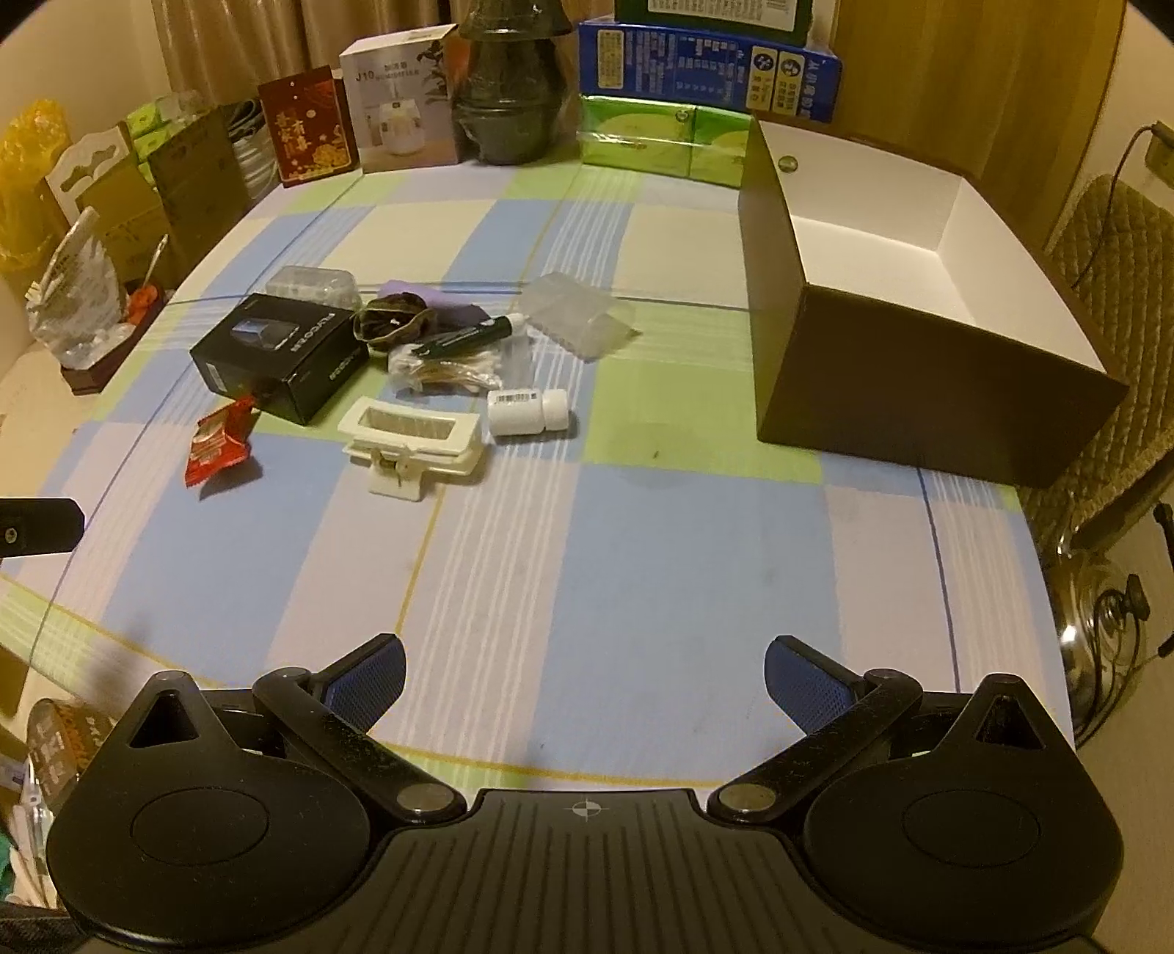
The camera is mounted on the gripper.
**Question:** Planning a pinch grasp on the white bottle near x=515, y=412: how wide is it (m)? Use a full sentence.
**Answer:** Measured across, the white bottle near x=515, y=412 comes to 0.028 meters.

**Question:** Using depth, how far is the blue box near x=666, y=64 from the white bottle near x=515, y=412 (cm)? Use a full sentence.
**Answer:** The segment joining the blue box near x=666, y=64 and the white bottle near x=515, y=412 has a length of 45.5 centimeters.

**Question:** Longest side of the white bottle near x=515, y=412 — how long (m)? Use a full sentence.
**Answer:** Judging from the image, the white bottle near x=515, y=412 is about 0.048 meters long.

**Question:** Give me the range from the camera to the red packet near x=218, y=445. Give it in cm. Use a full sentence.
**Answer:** The distance between the lens and the red packet near x=218, y=445 is 30.2 centimeters.

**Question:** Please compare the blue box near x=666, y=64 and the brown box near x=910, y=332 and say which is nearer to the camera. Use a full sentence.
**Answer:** Of the blue box near x=666, y=64 and the brown box near x=910, y=332, the shallower in depth is the brown box.

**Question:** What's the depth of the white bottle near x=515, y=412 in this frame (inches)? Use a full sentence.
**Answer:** Looking through the camera, the white bottle near x=515, y=412 is about 12.5 inches away.

